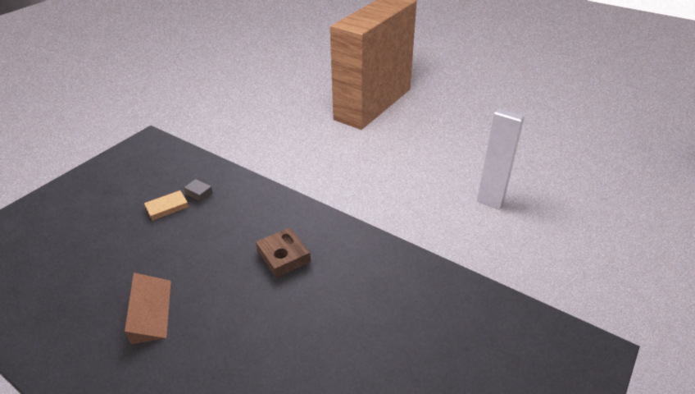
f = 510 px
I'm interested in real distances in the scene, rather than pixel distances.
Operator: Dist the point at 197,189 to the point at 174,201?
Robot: 57 mm.
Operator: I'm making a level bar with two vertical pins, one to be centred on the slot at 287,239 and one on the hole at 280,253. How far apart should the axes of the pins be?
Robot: 42 mm.
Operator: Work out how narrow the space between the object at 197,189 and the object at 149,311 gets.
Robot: 238 mm.
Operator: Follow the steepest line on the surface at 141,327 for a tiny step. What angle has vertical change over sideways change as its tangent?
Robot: 32 deg.
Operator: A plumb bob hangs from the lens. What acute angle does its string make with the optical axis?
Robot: 50 deg.
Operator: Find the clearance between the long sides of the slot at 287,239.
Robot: 17 mm.
